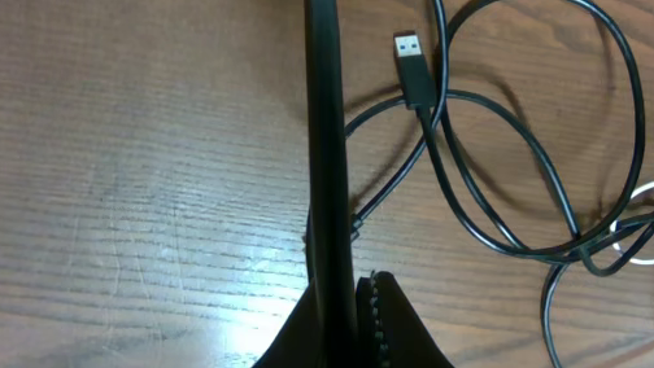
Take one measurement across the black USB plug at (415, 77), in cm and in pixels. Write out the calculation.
True size ≈ 4.0 cm
Endpoints: (404, 34), (423, 108)
Apparent size = sqrt((423 - 404)^2 + (108 - 34)^2) = 76 px
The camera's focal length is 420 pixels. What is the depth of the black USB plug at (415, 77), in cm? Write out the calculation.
Distance from the camera = focal length * true size / apparent size = 420 * 4.0 / 76 = 22.1 cm
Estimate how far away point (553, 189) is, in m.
0.256
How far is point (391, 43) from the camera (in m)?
0.220
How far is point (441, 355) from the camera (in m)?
0.061
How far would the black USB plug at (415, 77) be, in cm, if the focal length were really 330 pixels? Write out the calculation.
Distance from the camera = focal length * true size / apparent size = 330 * 4.0 / 76 = 17.4 cm
